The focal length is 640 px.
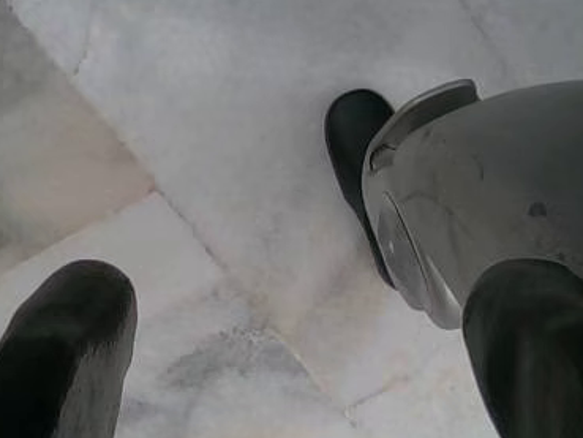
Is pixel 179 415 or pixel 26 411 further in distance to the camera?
pixel 179 415

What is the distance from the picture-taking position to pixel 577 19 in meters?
0.57

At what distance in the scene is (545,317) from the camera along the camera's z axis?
82 millimetres

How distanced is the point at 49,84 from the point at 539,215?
1.699ft

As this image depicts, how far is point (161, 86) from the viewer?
1.878 feet

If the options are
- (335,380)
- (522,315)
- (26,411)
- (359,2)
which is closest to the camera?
(26,411)

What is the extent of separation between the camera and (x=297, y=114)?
0.58 m

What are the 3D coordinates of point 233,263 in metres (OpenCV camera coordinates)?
(-0.055, 0.043, 0.604)

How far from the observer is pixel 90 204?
59.3 cm

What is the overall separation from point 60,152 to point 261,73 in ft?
0.64

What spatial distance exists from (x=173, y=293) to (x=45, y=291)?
0.53 m

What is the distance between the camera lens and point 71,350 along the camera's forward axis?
7.0 cm

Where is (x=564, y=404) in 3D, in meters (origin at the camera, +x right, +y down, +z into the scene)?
(0.032, 0.022, 0.073)

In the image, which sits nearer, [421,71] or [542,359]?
[542,359]

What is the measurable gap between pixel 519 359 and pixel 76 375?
0.06m

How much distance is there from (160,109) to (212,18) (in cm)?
9.2

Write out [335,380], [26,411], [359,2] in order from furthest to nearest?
1. [335,380]
2. [359,2]
3. [26,411]

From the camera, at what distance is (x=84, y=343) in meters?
0.07

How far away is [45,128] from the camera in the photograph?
57.0 centimetres

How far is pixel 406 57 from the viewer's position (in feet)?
1.88

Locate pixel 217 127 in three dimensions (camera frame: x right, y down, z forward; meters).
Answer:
(-0.067, -0.081, 0.580)

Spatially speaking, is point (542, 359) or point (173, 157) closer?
point (542, 359)

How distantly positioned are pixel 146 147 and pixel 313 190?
0.521 feet
